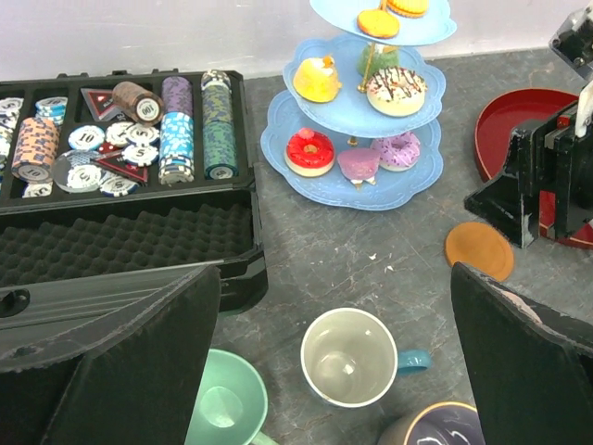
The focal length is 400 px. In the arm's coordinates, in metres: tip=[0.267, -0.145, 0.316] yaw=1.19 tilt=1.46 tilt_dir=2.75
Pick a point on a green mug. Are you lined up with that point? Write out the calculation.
Green mug: at (230, 408)
Going straight down, the gripper lands at: (311, 386)
Offset right in the image ≈ -0.075 m
Offset up in the image ≈ -0.003 m
Image right, in the arm's axes = (cos(yaw), sin(yaw)) = (cos(1.19), sin(1.19)) = (0.372, 0.928)
Image up, in the arm's axes = (-sin(yaw), cos(yaw)) = (-0.928, 0.372)
Move = offset right × image right + offset up × image up = -0.075 × (0.372, 0.928) + (-0.003) × (-0.928, 0.372) = (-0.025, -0.071) m
Goal = tip + move = (0.267, -0.145) + (-0.025, -0.071) = (0.242, -0.216) m
Distance to move = √((-0.025)² + (-0.071)²) = 0.075 m
Lined up (within 0.02 m)? 0.075 ≥ 0.02, so no
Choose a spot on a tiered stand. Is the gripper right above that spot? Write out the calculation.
Tiered stand: at (345, 118)
Going straight down, the gripper lands at: (311, 386)
Offset right in the image ≈ 0.030 m
Offset up in the image ≈ 0.293 m
Image right, in the arm's axes = (cos(yaw), sin(yaw)) = (cos(1.19), sin(1.19)) = (0.372, 0.928)
Image up, in the arm's axes = (-sin(yaw), cos(yaw)) = (-0.928, 0.372)
Move = offset right × image right + offset up × image up = 0.030 × (0.372, 0.928) + 0.293 × (-0.928, 0.372) = (-0.261, 0.137) m
Goal = tip + move = (0.267, -0.145) + (-0.261, 0.137) = (0.006, -0.008) m
Distance to move = √((-0.261)² + 0.137²) = 0.295 m
Lined up (within 0.02 m)? 0.295 ≥ 0.02, so no
